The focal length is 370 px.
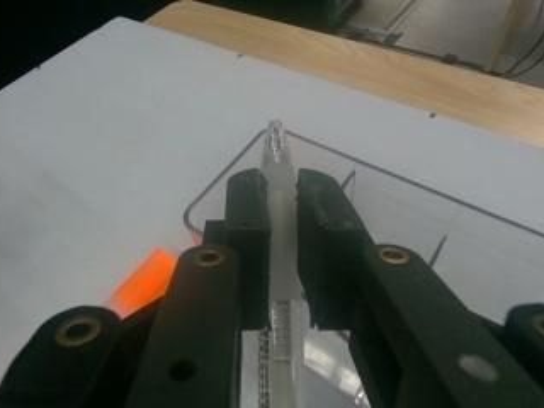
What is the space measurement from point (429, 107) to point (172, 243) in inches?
10.20

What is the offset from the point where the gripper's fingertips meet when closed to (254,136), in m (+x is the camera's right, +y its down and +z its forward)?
(-0.018, -0.063, 0.198)

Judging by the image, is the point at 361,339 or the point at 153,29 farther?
the point at 153,29

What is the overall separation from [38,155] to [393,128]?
0.308 metres

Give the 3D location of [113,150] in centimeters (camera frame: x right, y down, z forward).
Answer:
(-13.9, -4.7, 31.5)

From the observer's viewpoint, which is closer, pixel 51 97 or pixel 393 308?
pixel 393 308

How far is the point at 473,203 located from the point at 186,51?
31.9cm

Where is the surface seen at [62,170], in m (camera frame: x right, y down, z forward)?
(-0.179, -0.028, 0.304)

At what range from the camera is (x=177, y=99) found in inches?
13.81

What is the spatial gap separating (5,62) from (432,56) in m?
1.503

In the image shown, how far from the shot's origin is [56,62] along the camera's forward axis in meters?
0.412

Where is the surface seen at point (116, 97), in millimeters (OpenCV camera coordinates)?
(-156, -106, 361)

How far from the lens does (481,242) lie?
0.237 metres

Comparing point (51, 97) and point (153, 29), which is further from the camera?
point (153, 29)

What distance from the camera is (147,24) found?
1.589 ft

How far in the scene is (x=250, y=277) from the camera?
8.0cm

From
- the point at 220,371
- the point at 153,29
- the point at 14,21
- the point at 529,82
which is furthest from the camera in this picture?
the point at 529,82

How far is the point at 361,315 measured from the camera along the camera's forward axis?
76 millimetres

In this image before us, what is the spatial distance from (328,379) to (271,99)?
0.239 metres

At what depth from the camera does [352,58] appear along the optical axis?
400 mm

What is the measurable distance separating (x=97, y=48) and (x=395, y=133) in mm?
350

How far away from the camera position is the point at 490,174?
10.56 inches

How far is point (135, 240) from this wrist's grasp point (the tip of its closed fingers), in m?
0.175

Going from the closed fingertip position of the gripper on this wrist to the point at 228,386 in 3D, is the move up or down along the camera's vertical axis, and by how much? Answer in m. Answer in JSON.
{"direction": "down", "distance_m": 0.017}

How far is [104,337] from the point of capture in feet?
0.181

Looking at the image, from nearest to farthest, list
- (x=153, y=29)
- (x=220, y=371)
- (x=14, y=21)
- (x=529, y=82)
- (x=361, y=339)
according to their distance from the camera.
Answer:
(x=220, y=371), (x=361, y=339), (x=153, y=29), (x=14, y=21), (x=529, y=82)

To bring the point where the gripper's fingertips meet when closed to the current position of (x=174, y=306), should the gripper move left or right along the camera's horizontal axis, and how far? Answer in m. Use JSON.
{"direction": "left", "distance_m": 0.019}
